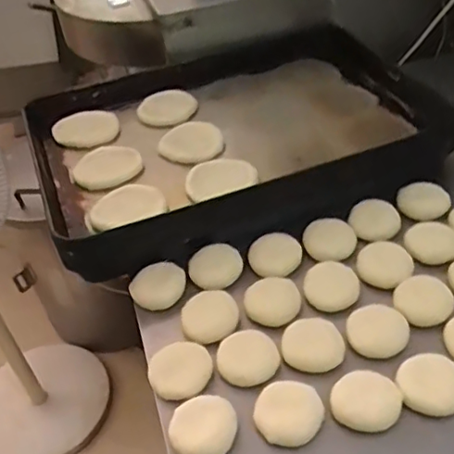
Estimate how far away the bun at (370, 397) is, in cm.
59.4
